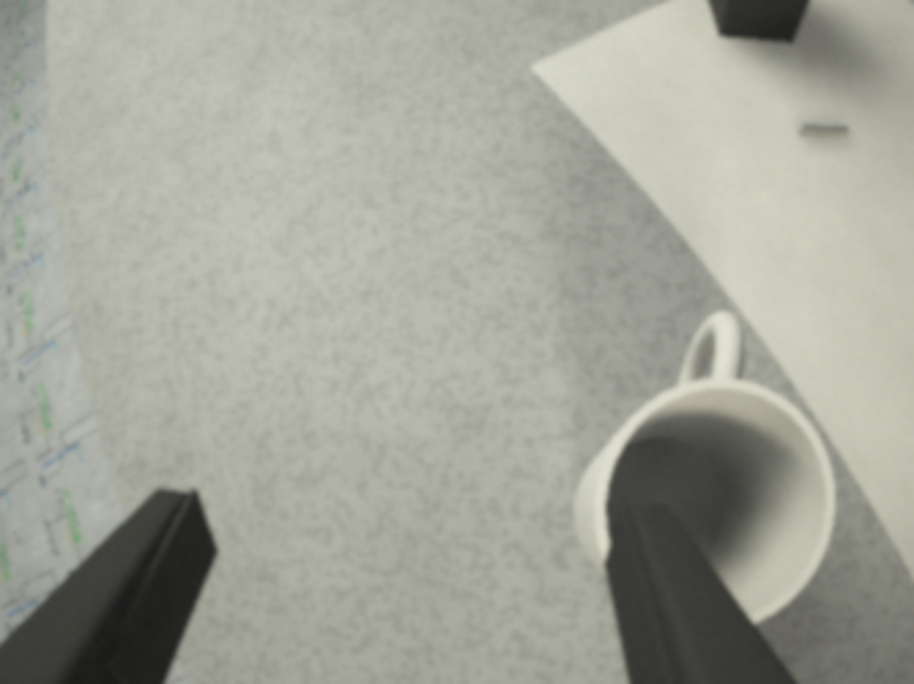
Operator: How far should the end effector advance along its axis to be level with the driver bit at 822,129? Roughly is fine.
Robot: Approximately 246 mm.
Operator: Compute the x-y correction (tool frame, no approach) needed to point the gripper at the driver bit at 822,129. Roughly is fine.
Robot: Right 224 mm, up 49 mm.
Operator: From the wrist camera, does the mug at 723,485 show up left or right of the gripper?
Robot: Right.
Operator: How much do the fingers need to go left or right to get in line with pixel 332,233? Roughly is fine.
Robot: Left 64 mm.
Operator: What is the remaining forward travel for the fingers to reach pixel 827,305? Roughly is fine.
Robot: Approximately 177 mm.
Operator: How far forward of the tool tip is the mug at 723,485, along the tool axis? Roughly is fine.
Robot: Approximately 117 mm.
